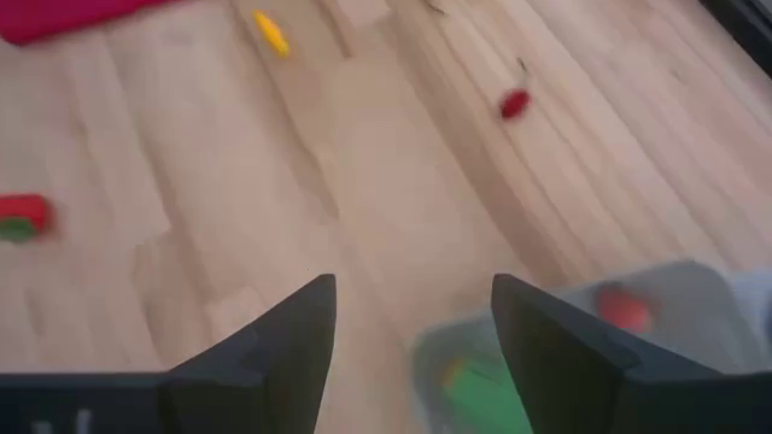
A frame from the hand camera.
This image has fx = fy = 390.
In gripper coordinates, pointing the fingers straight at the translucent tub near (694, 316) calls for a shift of 0.199 meters right and 0.097 meters down.
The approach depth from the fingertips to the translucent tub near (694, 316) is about 0.125 meters.
